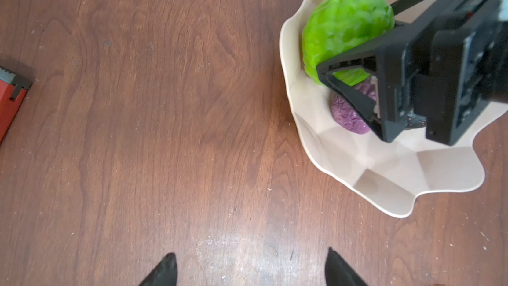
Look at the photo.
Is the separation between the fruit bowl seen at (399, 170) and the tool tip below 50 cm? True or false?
True.
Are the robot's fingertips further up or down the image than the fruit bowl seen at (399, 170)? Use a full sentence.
In the image, the robot's fingertips appear further down.
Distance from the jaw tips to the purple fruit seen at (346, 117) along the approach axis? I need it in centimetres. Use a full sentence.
The forward offset of the purple fruit seen at (346, 117) from the gripper's fingertips along the approach axis is 14.8 cm.
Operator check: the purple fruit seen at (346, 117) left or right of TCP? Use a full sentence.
To reach the purple fruit seen at (346, 117), the hand has to go right.
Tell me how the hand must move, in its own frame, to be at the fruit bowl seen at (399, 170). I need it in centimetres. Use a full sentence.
The TCP reaches the fruit bowl seen at (399, 170) after a tool-frame translation of 16.4 cm to the right, 4.1 cm down and 12.7 cm forward.
